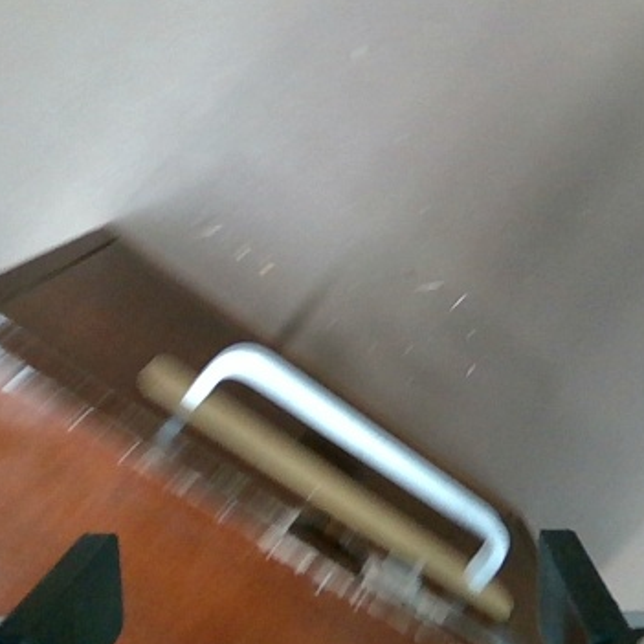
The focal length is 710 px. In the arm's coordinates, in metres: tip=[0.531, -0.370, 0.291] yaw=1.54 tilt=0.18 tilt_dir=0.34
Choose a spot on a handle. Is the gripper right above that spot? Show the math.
Handle: pixel (254, 366)
Spot straight below the gripper: (328, 272)
Offset right in the picture ≈ -0.031 m
Offset up in the picture ≈ -0.001 m
Picture right, in the arm's axes = (cos(yaw), sin(yaw)) = (cos(1.54), sin(1.54)) = (0.031, 1.000)
Picture up, in the arm's axes = (-sin(yaw), cos(yaw)) = (-1.000, 0.031)
Move = offset right × picture right + offset up × picture up = -0.031 × (0.031, 1.000) + (-0.001) × (-1.000, 0.031) = (0.000, -0.031) m
Target = tip + move = (0.531, -0.370) + (0.000, -0.031) = (0.531, -0.401) m
Length of the move = √(0.000² + (-0.031)²) = 0.031 m
Lined up (within 0.02 m)? 0.031 ≥ 0.02, so no
